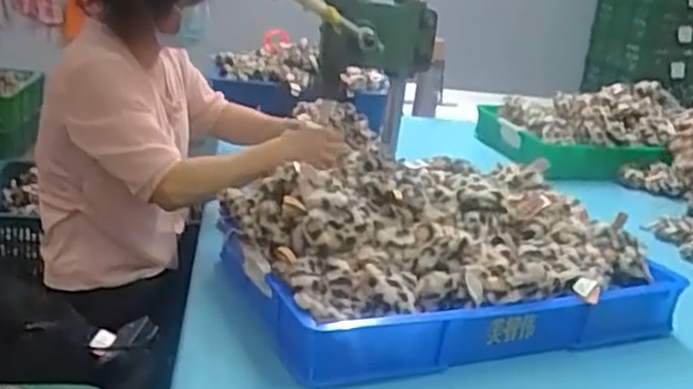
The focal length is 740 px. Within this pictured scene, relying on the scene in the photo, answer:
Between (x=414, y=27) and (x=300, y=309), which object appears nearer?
(x=300, y=309)

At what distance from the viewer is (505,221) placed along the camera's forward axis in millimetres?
1036

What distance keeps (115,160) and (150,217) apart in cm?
13.8

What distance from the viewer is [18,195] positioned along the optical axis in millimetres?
2042

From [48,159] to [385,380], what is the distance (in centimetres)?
78.3

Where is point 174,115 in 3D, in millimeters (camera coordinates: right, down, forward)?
(-319, -147, 1351)

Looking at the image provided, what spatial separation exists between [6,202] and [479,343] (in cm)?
162.5

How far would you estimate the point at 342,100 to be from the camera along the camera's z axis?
1.695m

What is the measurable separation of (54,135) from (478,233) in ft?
2.433

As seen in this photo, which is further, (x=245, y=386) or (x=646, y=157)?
(x=646, y=157)

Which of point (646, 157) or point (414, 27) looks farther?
point (646, 157)

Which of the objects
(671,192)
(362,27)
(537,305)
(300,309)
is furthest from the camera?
(671,192)

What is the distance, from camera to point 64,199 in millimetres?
1302

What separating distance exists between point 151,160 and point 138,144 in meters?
0.035

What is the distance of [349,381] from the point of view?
816 millimetres

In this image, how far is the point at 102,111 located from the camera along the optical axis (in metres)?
1.203

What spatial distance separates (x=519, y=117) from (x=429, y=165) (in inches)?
34.13

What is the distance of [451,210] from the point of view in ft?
3.332

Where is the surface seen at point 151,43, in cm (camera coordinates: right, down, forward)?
(-36.3, -28.0, 135.5)

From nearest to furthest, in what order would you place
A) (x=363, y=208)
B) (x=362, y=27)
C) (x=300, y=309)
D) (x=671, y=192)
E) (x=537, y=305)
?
(x=300, y=309)
(x=537, y=305)
(x=363, y=208)
(x=362, y=27)
(x=671, y=192)

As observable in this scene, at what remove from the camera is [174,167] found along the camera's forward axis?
1191 mm

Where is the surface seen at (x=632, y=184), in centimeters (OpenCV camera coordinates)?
(64.9, -2.2, 171.1)

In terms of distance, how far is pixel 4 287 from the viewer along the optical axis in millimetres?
969
